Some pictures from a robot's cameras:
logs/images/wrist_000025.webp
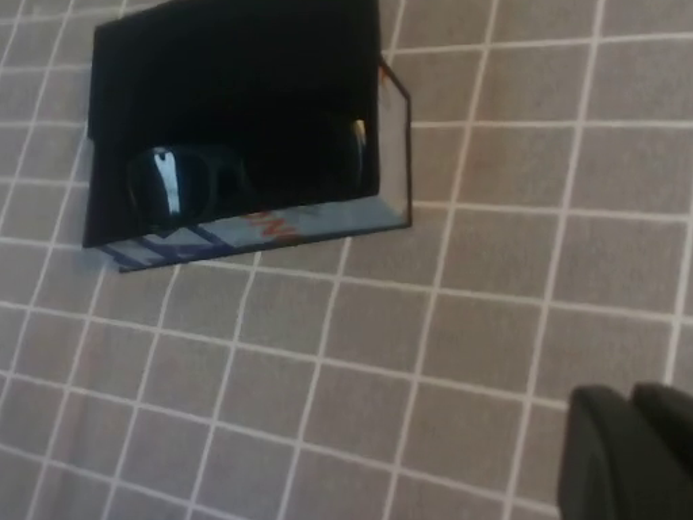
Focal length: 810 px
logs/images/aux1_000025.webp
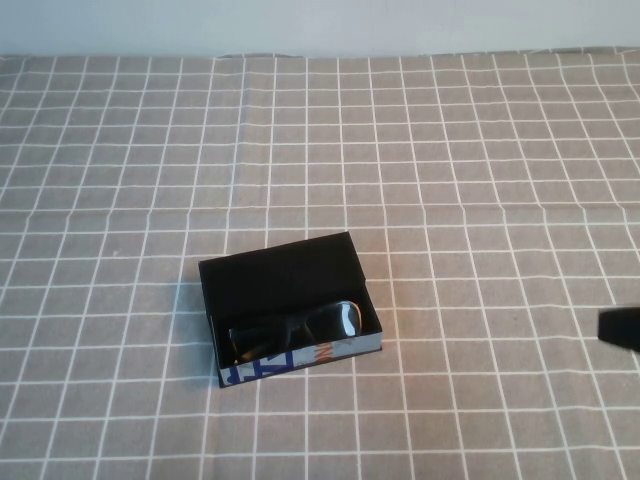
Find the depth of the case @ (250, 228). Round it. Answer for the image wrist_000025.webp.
0.39 m
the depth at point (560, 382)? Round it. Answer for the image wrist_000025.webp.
0.33 m
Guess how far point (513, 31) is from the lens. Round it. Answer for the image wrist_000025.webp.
0.39 m
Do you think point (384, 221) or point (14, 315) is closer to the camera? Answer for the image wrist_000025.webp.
point (384, 221)
